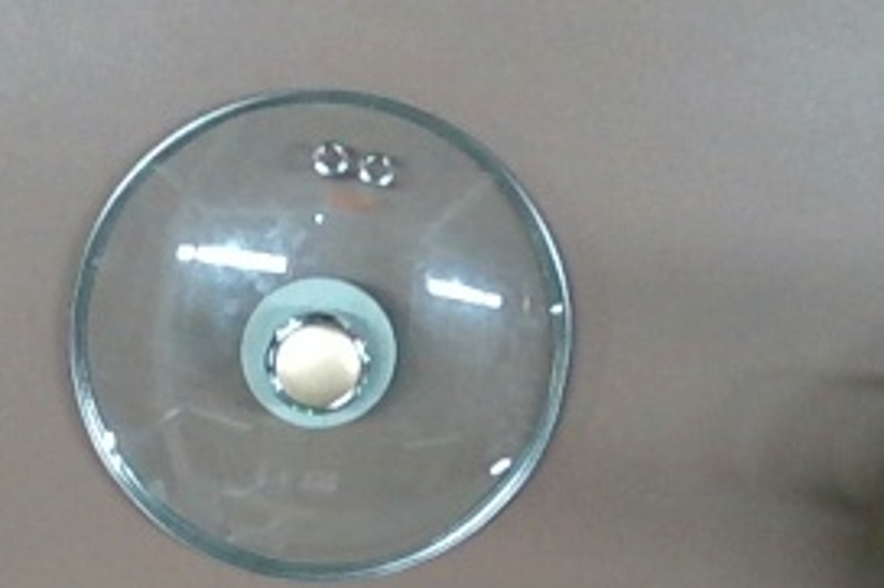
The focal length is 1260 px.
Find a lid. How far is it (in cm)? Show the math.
Position in the image: (323, 303)
Endpoints: (73, 334), (570, 334)
Size in pixels = 570 - 73 = 497 px
True size: about 23.9 cm
Depth = focal length * true size / size in pixels = 1260 * 23.9 / 497 = 60.6 cm
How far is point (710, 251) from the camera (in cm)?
60.0
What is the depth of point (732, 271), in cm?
60.2
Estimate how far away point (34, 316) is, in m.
0.61
